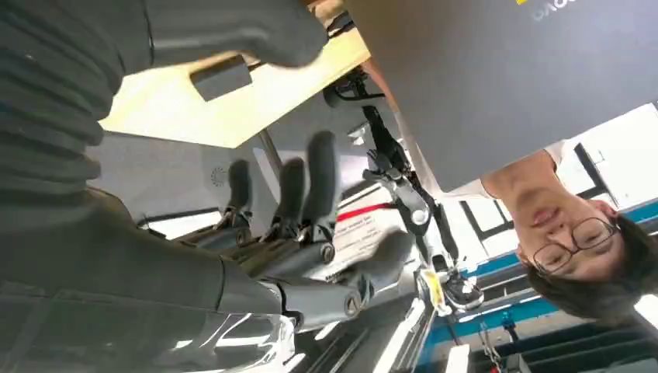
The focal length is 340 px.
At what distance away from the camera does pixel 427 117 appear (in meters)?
0.363

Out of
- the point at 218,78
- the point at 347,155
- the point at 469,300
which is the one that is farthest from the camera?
the point at 347,155

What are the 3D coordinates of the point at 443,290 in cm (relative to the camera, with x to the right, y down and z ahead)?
(66.2, 59.1, 196.8)

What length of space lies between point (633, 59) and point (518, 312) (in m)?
3.886

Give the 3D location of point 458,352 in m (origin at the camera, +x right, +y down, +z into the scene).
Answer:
(1.157, 1.477, 3.027)

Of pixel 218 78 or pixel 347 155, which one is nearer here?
pixel 218 78

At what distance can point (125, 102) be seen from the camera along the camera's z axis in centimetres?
39.6

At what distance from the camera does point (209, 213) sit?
3.779 metres

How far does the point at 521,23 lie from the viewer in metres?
0.323

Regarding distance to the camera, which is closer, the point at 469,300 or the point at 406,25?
the point at 406,25

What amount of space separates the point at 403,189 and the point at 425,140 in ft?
4.845

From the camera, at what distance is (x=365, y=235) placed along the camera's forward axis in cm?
572.8

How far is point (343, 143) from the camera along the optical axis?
147.59 inches

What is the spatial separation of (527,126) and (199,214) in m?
3.718

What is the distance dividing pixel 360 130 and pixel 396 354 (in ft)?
7.942

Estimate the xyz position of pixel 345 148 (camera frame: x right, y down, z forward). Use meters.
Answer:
(0.175, -0.488, 3.949)

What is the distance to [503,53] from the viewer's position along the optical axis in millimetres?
332

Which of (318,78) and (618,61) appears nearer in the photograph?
(618,61)

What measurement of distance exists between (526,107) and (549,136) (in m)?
0.037

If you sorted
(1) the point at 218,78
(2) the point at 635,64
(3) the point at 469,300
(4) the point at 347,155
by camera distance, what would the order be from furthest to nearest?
(4) the point at 347,155 > (3) the point at 469,300 > (1) the point at 218,78 > (2) the point at 635,64

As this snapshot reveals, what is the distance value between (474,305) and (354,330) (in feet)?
13.143

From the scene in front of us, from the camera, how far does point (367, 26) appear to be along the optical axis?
36.3 centimetres

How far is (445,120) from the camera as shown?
35.9 cm
